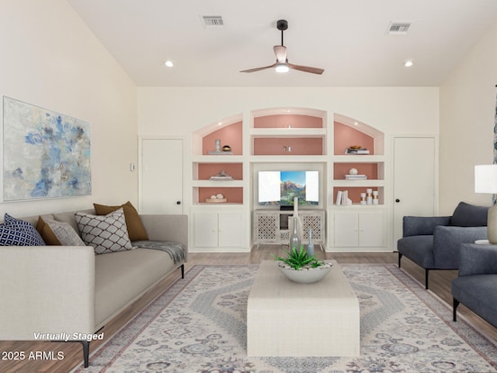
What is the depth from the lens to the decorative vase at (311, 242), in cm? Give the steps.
Edges: (311, 228), (310, 256)
Real span across the view ≈ 22.6 cm
Apparent span = √((311 − 310)² + (256 − 228)²) = 28 px
Focal length ≈ 350 px
Distance = focal length × real span ÷ apparent span = 350 × 22.6 ÷ 28 = 282.5 cm
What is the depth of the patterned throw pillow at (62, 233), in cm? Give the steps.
Edges: (43, 220), (84, 245)
Real span across the view ≈ 39.3 cm
Apparent span = √((84 − 43)² + (245 − 220)²) = 48 px
Distance = focal length × real span ÷ apparent span = 350 × 39.3 ÷ 48 = 286.6 cm
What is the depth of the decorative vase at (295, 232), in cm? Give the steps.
Edges: (296, 217), (295, 250)
Real span across the view ≈ 27.9 cm
Apparent span = √((296 − 295)² + (250 − 217)²) = 33 px
Distance = focal length × real span ÷ apparent span = 350 × 27.9 ÷ 33 = 295.9 cm
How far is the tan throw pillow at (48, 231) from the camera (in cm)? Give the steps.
Edges: (39, 215), (54, 245)
Real span across the view ≈ 25.9 cm
Apparent span = √((54 − 39)² + (245 − 215)²) = 34 px
Distance = focal length × real span ÷ apparent span = 350 × 25.9 ÷ 34 = 266.6 cm
